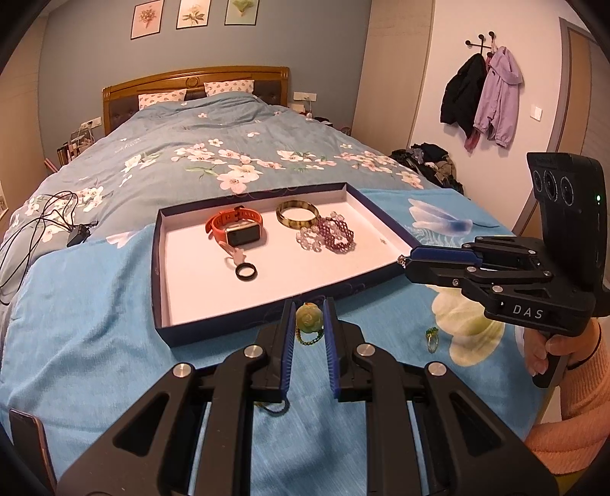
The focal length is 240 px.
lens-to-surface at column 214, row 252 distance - 26.0 cm
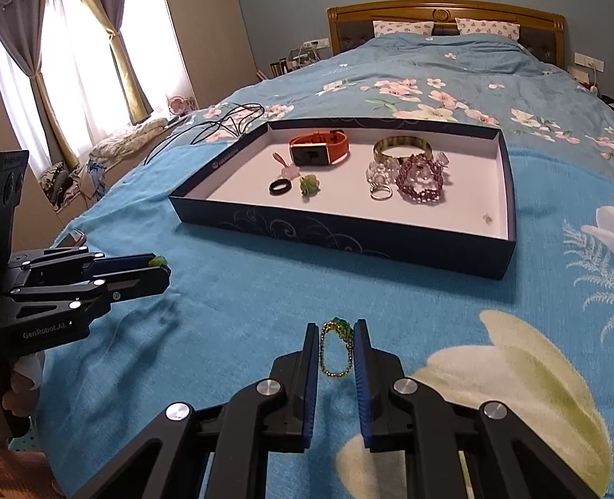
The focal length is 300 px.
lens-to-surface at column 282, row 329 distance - 16.7 cm
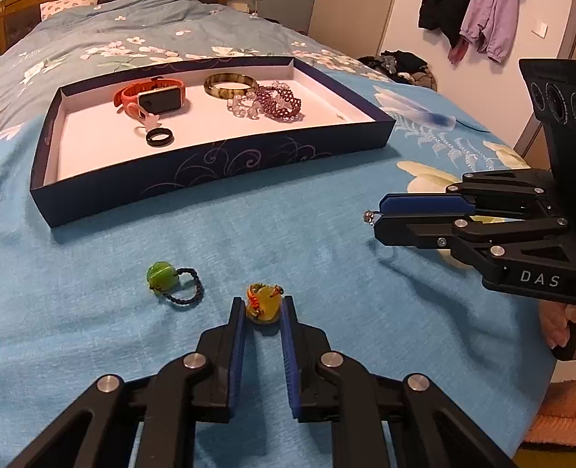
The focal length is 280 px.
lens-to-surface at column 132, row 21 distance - 97.5 cm
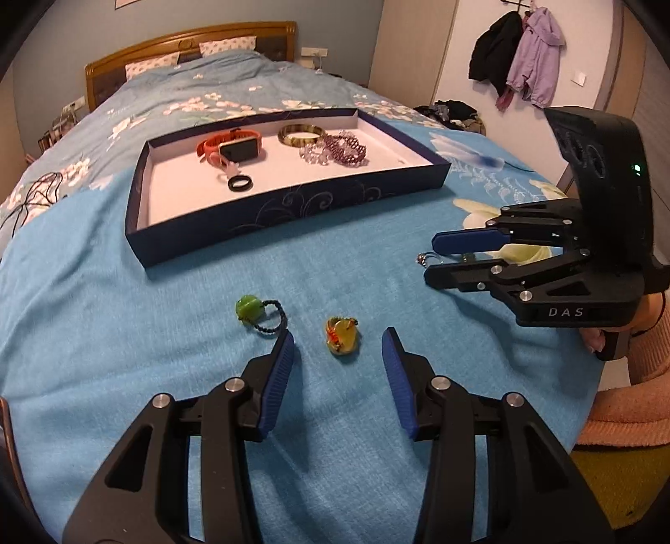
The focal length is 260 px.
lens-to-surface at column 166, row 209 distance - 18.1 cm
